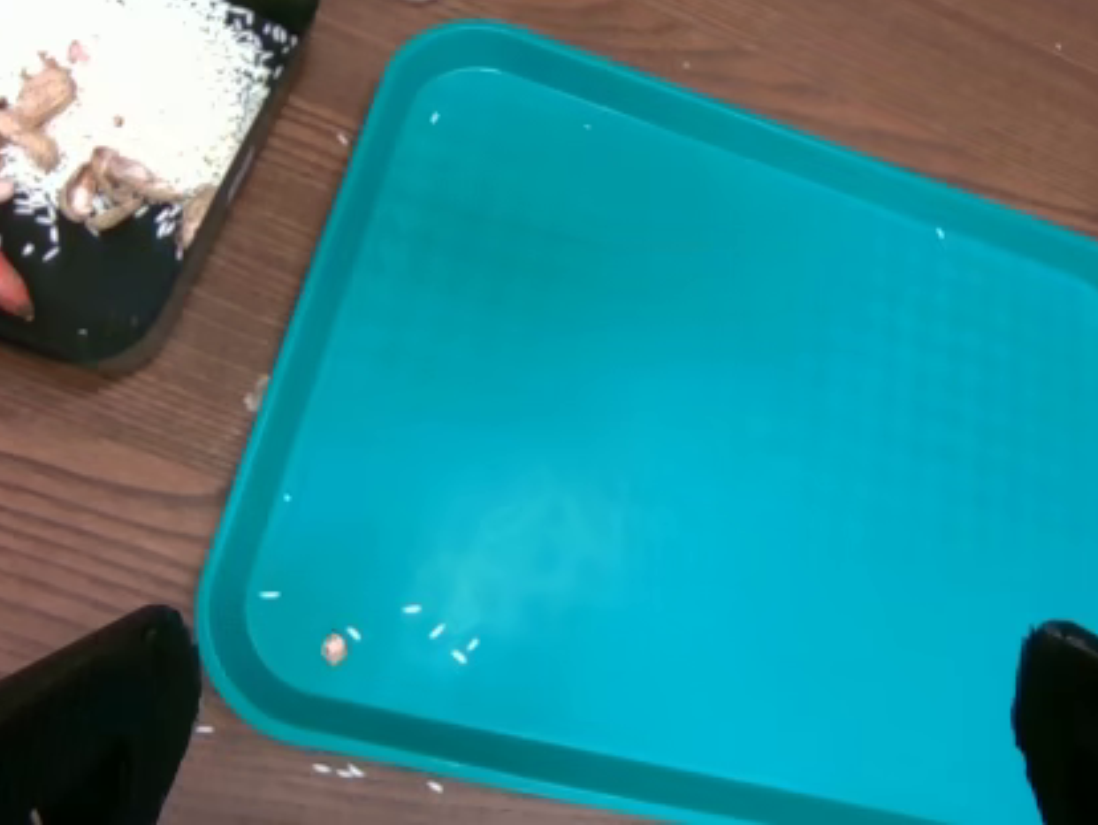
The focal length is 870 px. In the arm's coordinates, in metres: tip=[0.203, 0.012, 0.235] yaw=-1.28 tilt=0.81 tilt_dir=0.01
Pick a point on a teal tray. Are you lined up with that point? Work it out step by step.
Teal tray: pixel (717, 417)
Where the gripper would land if it went straight down: (418, 635)
Error right in the picture ≈ 0.119 m
Error up in the picture ≈ 0.091 m
Picture right, in the arm's axes = (cos(yaw), sin(yaw)) = (cos(-1.28), sin(-1.28)) = (0.287, -0.958)
Picture up, in the arm's axes = (-sin(yaw), cos(yaw)) = (0.958, 0.287)
Move = error right × picture right + error up × picture up = 0.119 × (0.287, -0.958) + 0.091 × (0.958, 0.287) = (0.121, -0.088) m
Target = tip + move = (0.203, 0.012) + (0.121, -0.088) = (0.324, -0.076) m
Distance to move = √(0.121² + (-0.088)²) = 0.150 m
Lined up (within 0.02 m)? 0.150 ≥ 0.02, so no
